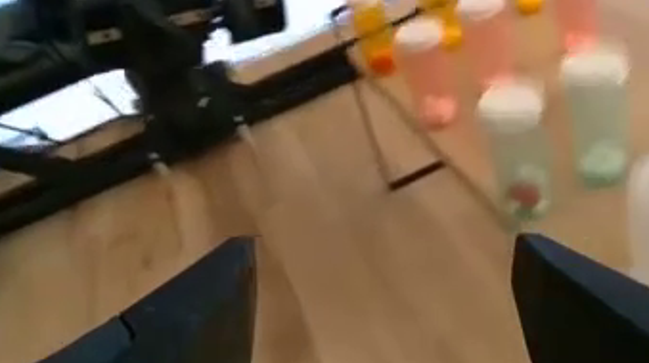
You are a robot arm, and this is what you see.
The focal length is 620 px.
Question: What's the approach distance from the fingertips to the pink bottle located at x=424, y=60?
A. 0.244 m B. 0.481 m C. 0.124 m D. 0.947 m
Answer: A.

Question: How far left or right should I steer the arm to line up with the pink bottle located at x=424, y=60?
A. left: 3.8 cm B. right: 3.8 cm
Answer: B.

